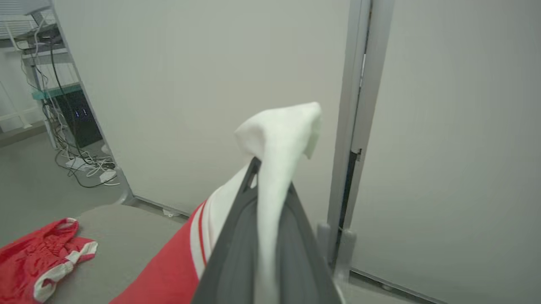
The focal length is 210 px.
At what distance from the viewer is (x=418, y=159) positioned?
0.440 metres

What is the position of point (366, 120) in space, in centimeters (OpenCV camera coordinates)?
(21.3, -6.5, 45.3)

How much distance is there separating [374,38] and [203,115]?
481 millimetres

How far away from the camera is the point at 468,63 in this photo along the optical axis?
343mm

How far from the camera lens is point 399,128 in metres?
0.431

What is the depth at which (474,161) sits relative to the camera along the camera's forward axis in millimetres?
396

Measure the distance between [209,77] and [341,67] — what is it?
0.348 m

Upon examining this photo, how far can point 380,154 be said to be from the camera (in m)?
0.469

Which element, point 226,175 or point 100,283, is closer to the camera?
point 100,283

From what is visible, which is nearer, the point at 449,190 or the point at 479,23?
the point at 479,23

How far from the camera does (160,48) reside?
597 mm

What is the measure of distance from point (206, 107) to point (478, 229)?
0.747m

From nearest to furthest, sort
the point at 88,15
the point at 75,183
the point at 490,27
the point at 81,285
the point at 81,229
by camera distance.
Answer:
the point at 490,27 < the point at 81,285 < the point at 81,229 < the point at 88,15 < the point at 75,183

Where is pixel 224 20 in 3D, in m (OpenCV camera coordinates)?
(-0.108, -0.311, 0.491)

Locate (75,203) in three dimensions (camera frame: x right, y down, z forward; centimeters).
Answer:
(-115.8, 32.3, 119.1)

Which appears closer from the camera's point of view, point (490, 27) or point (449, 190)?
point (490, 27)

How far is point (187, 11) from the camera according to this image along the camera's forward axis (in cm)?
51.9

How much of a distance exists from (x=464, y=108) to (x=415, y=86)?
95 mm

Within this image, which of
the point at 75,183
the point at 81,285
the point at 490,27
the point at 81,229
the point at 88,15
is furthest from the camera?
the point at 75,183

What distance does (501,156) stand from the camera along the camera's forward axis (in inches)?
14.65

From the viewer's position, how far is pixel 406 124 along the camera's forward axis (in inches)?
16.66

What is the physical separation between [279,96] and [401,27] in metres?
0.275

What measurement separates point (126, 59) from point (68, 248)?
1.875 feet
